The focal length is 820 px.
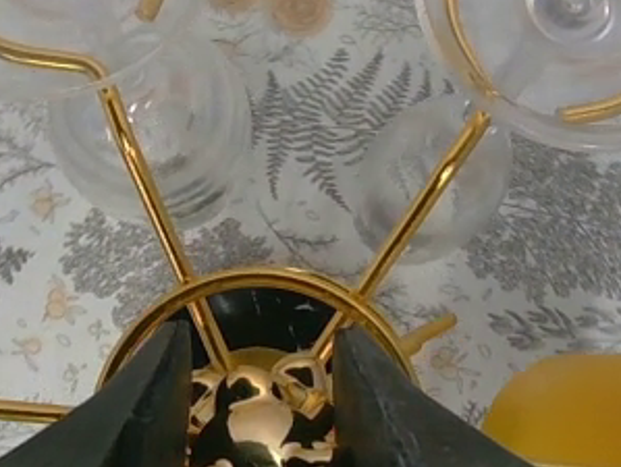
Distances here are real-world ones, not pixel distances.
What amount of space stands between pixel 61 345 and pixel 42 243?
59 mm

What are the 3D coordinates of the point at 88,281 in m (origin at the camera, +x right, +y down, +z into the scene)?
(-0.126, 0.027, 0.454)

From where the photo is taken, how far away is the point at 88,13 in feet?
0.523

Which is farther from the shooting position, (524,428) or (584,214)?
(584,214)

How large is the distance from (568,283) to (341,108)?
0.162 metres

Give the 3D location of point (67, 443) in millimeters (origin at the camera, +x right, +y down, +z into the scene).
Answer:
(-26, 23, 87)

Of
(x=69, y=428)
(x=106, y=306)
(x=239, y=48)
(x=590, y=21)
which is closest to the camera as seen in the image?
(x=69, y=428)

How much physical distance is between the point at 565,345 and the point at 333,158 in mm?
167

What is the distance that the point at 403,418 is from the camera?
0.096m

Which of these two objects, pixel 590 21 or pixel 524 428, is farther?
pixel 524 428

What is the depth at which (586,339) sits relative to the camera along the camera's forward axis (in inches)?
18.09

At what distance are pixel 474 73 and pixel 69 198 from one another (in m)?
0.348

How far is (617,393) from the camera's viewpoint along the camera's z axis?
243 millimetres

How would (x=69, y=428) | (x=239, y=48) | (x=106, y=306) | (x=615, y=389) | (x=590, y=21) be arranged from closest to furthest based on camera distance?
(x=69, y=428) < (x=590, y=21) < (x=615, y=389) < (x=106, y=306) < (x=239, y=48)

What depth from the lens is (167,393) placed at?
0.342 feet

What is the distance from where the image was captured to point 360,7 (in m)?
0.490

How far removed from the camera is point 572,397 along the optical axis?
0.252 m

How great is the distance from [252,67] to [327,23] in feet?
0.172

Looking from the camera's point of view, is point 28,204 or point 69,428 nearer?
point 69,428

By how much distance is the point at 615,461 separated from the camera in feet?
0.770

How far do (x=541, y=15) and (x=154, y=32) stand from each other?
7.7cm

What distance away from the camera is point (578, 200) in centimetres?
47.4

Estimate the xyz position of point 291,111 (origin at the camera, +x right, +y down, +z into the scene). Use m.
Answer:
(-0.011, -0.072, 0.477)
